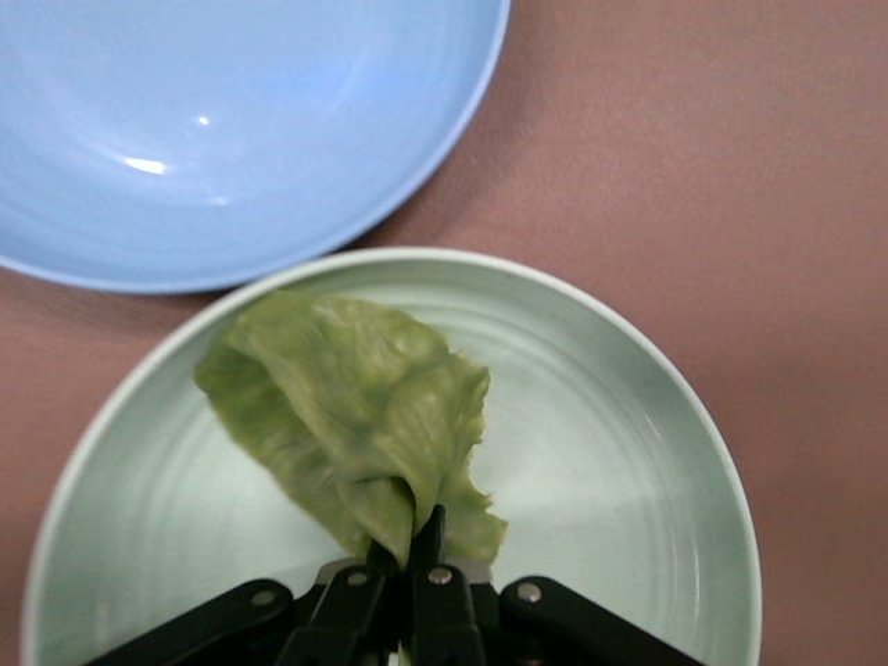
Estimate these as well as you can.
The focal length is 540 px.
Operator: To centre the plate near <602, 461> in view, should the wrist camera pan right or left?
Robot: right
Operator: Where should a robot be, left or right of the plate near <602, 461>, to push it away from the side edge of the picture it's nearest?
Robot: right
